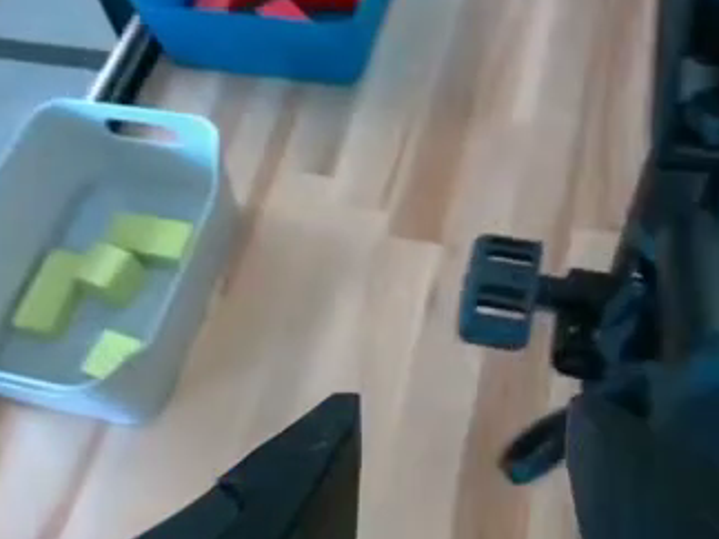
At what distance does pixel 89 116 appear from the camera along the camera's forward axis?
0.507 metres

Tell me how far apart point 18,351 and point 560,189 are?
1.267 ft

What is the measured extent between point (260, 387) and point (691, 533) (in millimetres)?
409

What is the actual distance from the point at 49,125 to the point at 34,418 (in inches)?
7.73

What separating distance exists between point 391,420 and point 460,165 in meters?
0.201

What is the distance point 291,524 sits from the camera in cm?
6.6

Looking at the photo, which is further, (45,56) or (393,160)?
(45,56)

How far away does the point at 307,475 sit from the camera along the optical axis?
3.02 inches

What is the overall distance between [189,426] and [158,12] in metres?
0.320

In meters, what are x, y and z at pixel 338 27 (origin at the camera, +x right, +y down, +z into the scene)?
(-0.014, -0.174, 0.530)

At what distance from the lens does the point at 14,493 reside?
1.466 feet

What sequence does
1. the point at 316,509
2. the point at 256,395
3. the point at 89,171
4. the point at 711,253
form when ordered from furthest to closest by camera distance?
the point at 89,171 > the point at 256,395 > the point at 711,253 > the point at 316,509

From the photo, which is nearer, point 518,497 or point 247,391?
point 518,497

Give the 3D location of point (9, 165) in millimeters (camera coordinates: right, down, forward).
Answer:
(-226, -67, 486)

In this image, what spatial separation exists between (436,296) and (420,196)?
83 millimetres

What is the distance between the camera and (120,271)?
19.40 inches

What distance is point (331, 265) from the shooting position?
1.647ft

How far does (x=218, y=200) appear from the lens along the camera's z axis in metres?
0.483

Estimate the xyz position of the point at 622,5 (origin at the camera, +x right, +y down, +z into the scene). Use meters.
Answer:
(0.220, -0.221, 0.596)

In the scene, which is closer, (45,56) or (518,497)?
(518,497)

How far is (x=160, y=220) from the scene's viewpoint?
20.33 inches

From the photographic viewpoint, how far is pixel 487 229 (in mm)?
498

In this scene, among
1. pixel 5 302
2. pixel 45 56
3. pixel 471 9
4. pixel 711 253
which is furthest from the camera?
pixel 45 56
